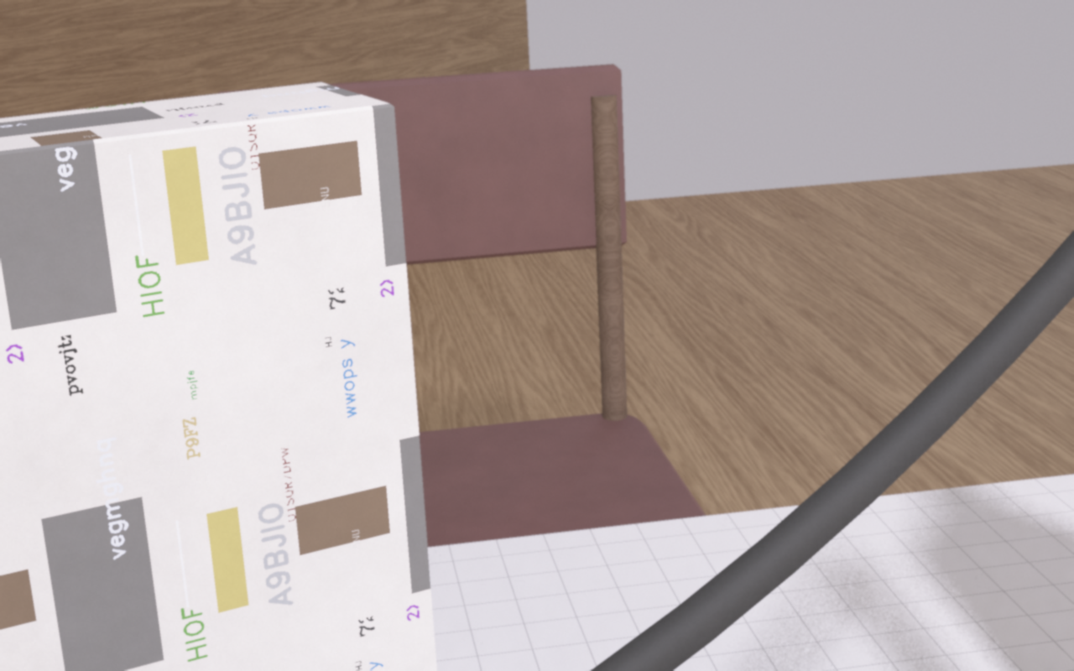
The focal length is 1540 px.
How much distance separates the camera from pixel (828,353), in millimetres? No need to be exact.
In camera coordinates, pixel (828,353) has a depth of 3349 mm.
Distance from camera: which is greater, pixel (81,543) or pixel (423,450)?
Of pixel (81,543) and pixel (423,450), the more distant from the viewpoint is pixel (423,450).
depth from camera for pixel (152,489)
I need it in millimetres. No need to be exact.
The camera sees pixel (152,489) at a depth of 393 mm.
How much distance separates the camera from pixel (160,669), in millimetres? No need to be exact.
The distance between the lens and pixel (160,669) is 406 mm.
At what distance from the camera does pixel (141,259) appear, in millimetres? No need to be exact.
Judging by eye, pixel (141,259) is 377 mm from the camera.
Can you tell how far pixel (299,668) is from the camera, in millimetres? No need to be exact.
The depth of pixel (299,668) is 425 mm.
